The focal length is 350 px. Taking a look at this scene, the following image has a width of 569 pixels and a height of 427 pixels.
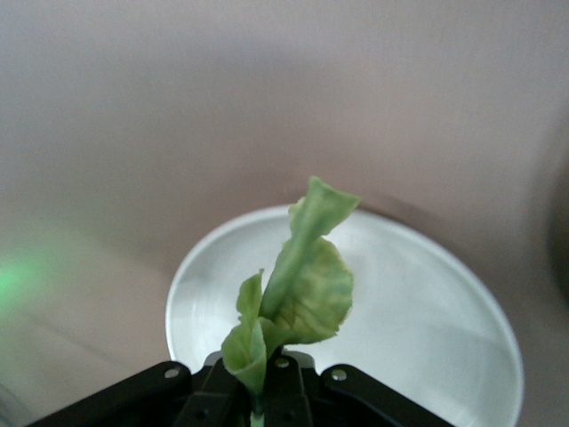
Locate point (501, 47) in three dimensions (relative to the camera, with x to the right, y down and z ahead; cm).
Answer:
(8.4, -6.7, 13.4)

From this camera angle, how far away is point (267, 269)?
0.194 meters

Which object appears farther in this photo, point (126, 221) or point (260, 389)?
point (126, 221)

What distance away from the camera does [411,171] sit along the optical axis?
6.35 inches

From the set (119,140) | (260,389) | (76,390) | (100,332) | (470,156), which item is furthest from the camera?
(76,390)

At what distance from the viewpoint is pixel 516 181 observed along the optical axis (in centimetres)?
15.0

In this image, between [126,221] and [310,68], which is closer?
[310,68]

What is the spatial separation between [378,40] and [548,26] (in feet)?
0.202

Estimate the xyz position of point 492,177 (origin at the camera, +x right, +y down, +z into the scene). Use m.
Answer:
(0.091, -0.018, 0.153)

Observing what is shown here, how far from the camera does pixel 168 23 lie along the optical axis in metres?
0.168

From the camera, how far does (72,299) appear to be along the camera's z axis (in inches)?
10.68

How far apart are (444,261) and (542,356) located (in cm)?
7.8

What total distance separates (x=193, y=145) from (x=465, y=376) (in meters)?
0.192

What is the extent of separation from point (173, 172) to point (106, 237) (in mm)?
79

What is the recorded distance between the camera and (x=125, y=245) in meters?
0.231

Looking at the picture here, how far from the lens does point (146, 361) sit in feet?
0.900

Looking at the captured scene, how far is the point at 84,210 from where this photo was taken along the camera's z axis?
23.1cm

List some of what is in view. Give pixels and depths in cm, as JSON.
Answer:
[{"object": "green lettuce", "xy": [307, 284], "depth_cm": 13.2}, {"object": "beige-pink plate", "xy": [428, 330], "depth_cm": 18.1}]
